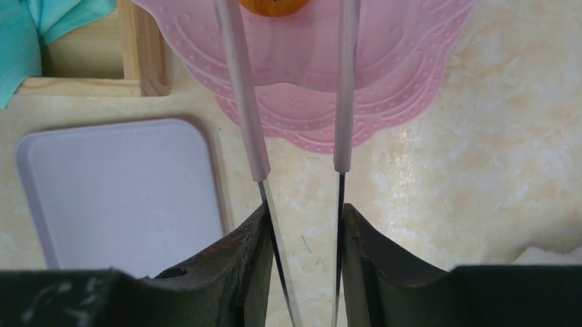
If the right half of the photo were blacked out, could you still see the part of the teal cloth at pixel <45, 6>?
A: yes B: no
A
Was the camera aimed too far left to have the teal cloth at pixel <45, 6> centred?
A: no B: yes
A
